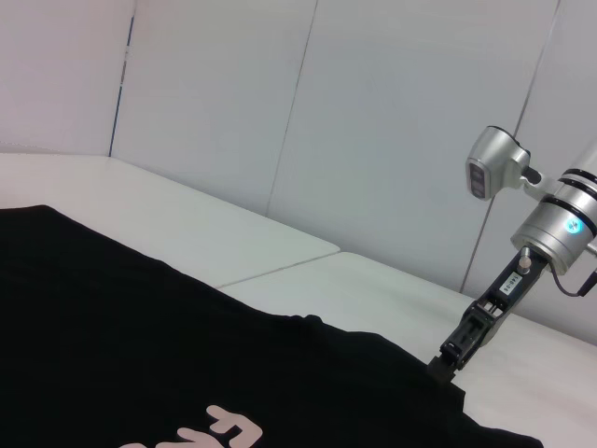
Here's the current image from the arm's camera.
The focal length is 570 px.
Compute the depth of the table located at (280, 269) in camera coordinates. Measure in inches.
29.5 in
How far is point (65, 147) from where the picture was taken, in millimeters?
1041 mm
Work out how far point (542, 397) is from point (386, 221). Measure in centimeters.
38.8 cm
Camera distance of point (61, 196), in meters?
0.808 m
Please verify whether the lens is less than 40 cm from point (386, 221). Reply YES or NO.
NO
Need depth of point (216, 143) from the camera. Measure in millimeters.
1023 mm
